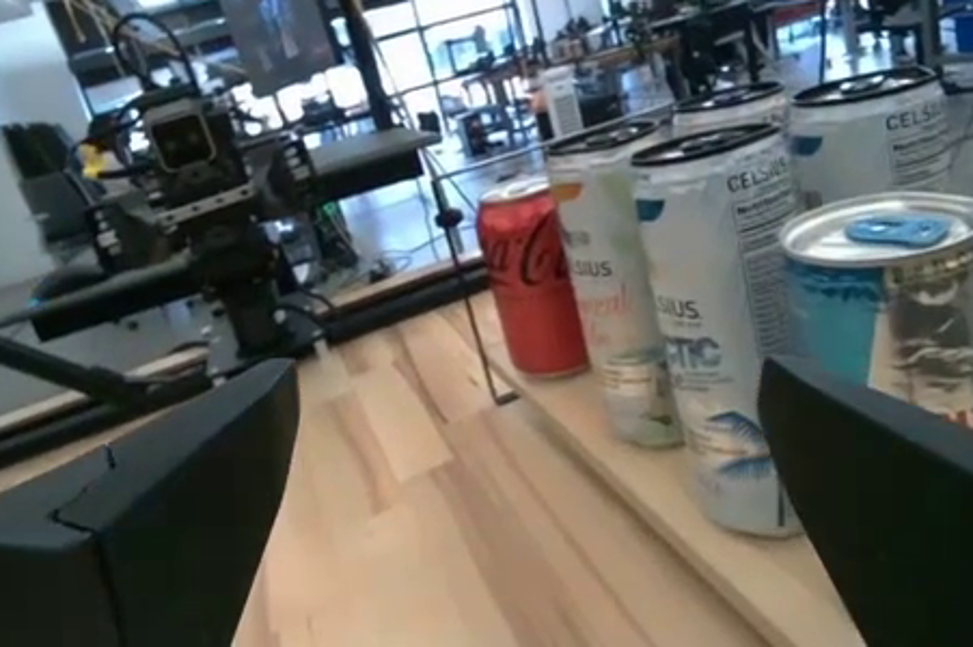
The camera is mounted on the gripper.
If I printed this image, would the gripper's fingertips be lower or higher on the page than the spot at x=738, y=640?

higher

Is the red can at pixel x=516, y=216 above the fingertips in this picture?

yes

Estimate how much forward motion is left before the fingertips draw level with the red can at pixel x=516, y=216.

30.5 centimetres

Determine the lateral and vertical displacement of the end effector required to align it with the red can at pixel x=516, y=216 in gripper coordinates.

1.6 centimetres to the right and 6.6 centimetres down

